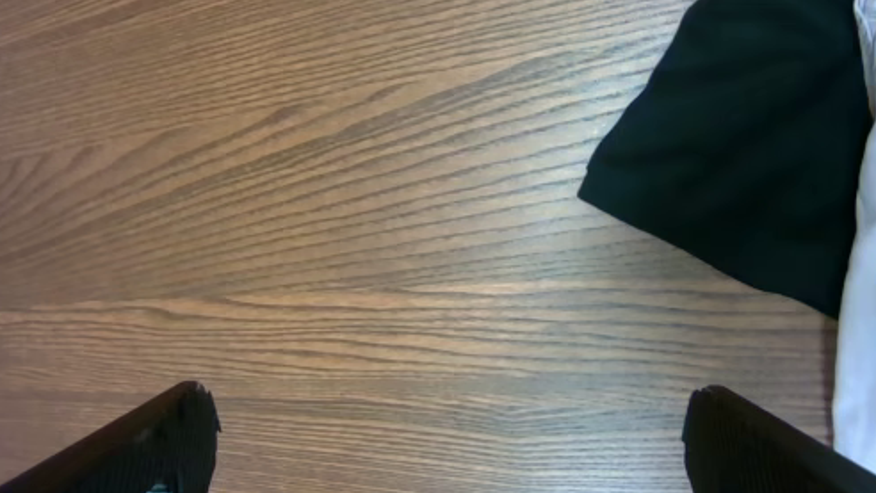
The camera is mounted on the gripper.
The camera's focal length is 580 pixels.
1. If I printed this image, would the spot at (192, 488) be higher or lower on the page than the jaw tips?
The spot at (192, 488) is lower in the image.
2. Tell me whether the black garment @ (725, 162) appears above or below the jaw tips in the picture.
In the picture, the black garment @ (725, 162) is above the jaw tips.
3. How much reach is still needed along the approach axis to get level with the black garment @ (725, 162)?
That'd be 7.1 in.
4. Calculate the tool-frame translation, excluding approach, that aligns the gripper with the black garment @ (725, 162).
The gripper should go 5.0 in to the right and 0.9 in down.
